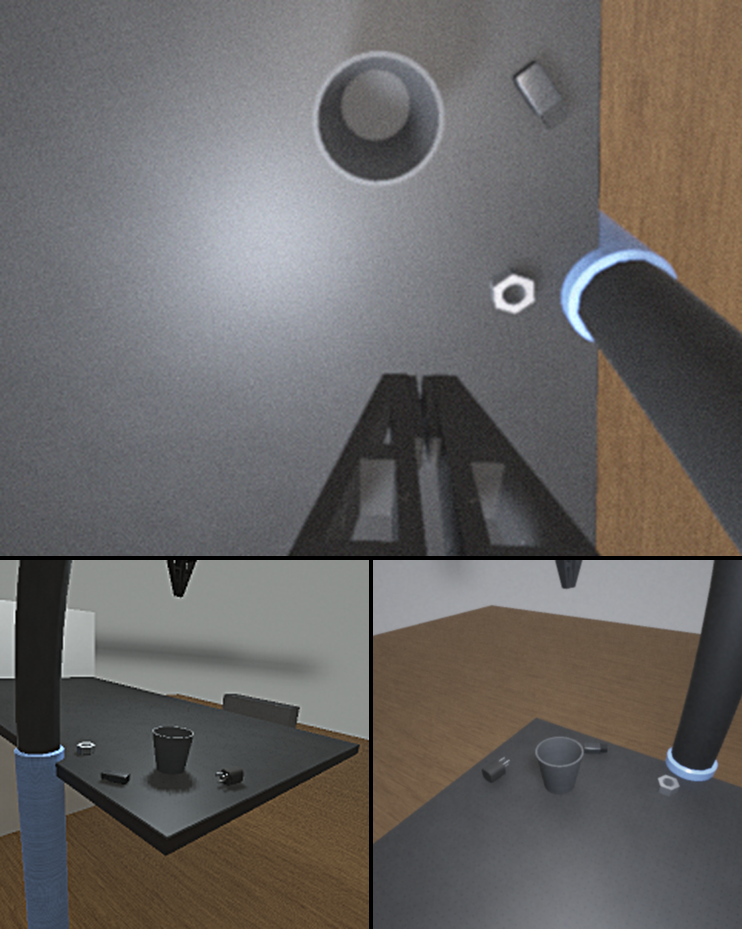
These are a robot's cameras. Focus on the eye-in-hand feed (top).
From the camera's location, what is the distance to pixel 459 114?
38.5 centimetres

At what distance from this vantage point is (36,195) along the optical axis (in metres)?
0.408

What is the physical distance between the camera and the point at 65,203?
0.411 m

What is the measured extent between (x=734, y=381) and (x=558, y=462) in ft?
0.983

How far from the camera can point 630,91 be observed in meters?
1.184

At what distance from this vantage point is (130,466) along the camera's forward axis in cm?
53.9

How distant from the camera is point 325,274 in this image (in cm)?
44.3

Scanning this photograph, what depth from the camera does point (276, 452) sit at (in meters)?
0.533

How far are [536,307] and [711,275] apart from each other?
3.980 feet

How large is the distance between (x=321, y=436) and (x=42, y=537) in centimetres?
35.6

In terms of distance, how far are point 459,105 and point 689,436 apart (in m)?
0.259

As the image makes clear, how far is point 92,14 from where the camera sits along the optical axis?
0.351 meters

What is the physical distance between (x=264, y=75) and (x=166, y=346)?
26.0 cm

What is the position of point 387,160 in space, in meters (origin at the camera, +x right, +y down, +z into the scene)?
(0.011, -0.082, 0.355)

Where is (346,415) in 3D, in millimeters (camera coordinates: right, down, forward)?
(-24, 136, 512)

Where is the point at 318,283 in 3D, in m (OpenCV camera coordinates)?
(-0.046, 0.005, 0.447)

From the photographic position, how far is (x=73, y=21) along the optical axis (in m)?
0.353
